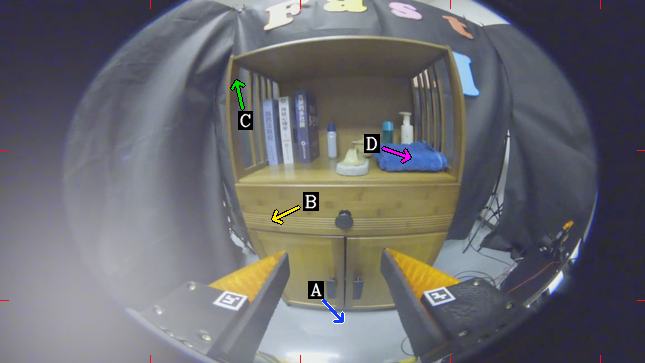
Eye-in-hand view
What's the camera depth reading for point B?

43.1 cm.

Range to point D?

40.2 cm.

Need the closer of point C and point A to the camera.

Point C.

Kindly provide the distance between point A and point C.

107.2 cm.

